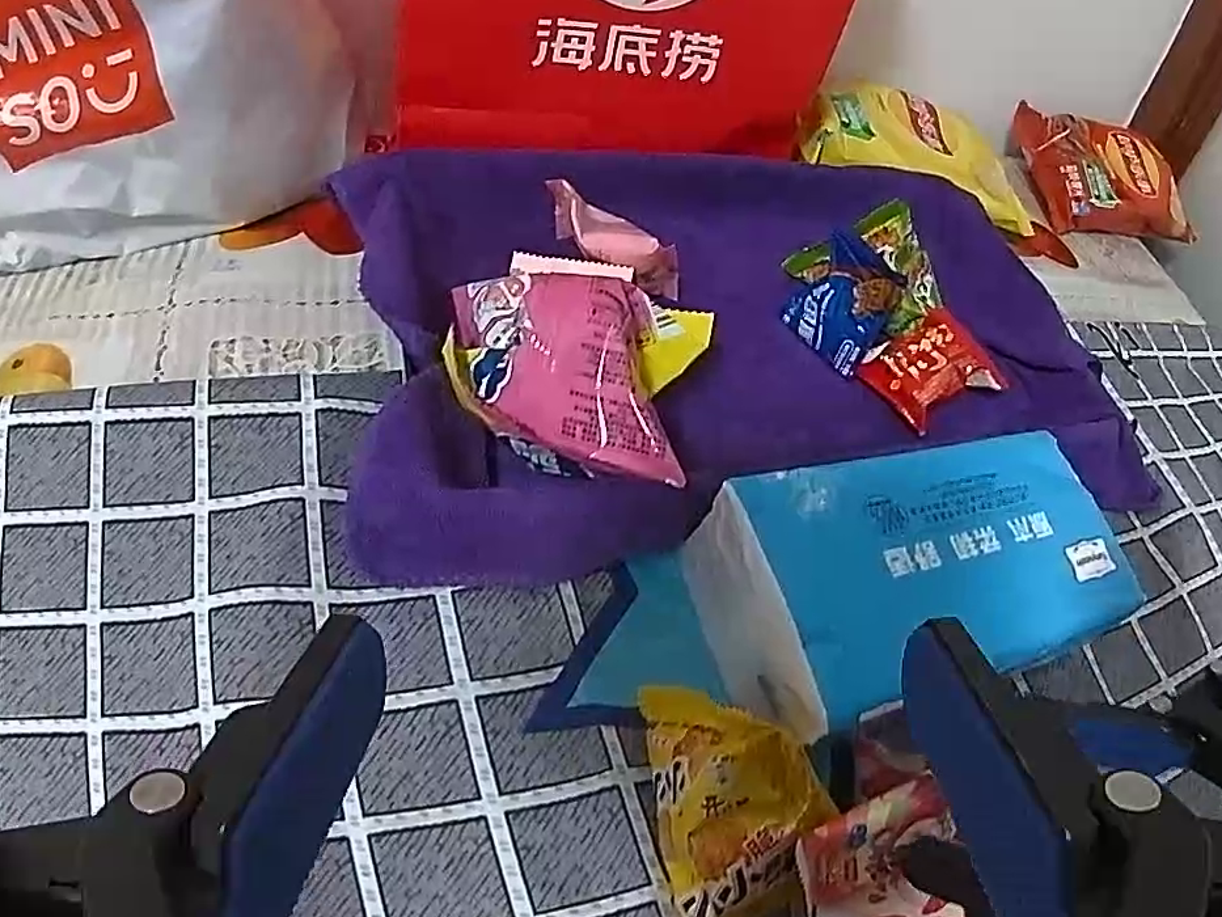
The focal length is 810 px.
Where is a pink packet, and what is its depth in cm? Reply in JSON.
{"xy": [603, 235], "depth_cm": 34.5}
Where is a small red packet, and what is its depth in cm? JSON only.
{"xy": [937, 359], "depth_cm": 35.7}
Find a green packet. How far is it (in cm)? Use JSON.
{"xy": [887, 228], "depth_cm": 37.1}
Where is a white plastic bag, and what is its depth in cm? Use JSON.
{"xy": [64, 9], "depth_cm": 22.5}
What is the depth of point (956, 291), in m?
0.43
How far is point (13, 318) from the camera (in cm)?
28.9
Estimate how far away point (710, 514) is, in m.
0.27
